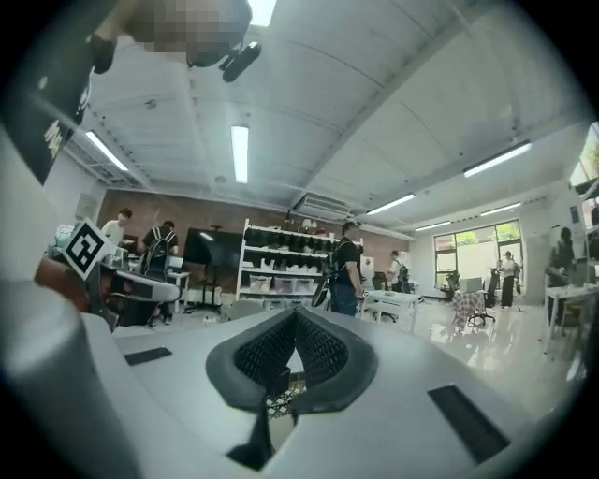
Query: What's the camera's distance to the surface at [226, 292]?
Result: 2.76 metres
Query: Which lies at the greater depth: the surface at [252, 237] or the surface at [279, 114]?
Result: The surface at [252, 237]
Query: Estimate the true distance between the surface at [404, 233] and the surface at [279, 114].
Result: 5.71 metres
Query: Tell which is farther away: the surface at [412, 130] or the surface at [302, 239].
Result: The surface at [302, 239]
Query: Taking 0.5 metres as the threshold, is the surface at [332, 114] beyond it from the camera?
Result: Yes
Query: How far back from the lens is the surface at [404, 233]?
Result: 4.79 metres
